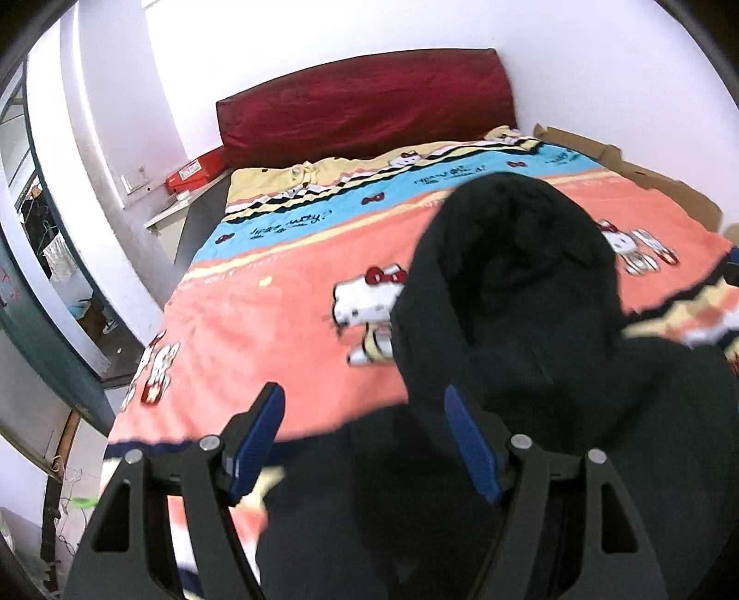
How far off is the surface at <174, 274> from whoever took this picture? 102.1 centimeters
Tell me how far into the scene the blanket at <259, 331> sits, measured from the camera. 42.2 centimeters
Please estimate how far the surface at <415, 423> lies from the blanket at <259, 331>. 29.4 centimeters
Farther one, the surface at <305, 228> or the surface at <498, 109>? the surface at <498, 109>
